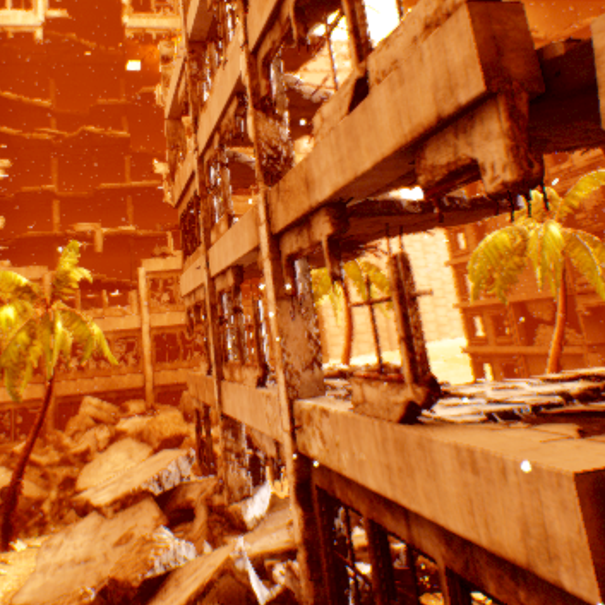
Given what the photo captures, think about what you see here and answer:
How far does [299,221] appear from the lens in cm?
730

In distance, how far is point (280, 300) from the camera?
8136 millimetres

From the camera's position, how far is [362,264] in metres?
26.3

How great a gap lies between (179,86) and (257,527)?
11.9 meters

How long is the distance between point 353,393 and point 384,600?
207 centimetres

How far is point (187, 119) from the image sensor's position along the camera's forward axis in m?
30.8

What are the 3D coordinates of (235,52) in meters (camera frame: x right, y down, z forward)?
(-1.16, -4.43, 9.08)

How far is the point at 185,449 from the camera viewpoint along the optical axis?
15433 millimetres

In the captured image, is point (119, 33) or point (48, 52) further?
point (119, 33)

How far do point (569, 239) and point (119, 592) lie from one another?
22165mm

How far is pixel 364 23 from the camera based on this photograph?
17.6 feet

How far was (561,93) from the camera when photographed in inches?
150

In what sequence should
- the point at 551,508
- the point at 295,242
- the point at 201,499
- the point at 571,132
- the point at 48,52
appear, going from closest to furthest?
the point at 551,508 → the point at 571,132 → the point at 295,242 → the point at 201,499 → the point at 48,52

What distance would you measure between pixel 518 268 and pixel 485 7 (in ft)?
77.1

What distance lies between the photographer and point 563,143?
20.7ft

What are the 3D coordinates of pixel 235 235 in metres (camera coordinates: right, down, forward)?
(-1.28, -1.29, 10.23)

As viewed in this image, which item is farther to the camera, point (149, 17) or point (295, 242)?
point (149, 17)

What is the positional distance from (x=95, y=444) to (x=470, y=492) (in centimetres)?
2253

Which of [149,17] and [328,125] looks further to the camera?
[149,17]

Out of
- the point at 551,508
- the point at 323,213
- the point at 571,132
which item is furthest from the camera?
the point at 323,213

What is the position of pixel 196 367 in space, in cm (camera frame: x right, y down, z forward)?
(-583, 335, 2985)

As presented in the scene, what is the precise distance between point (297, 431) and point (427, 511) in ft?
10.2

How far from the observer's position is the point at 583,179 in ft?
81.6
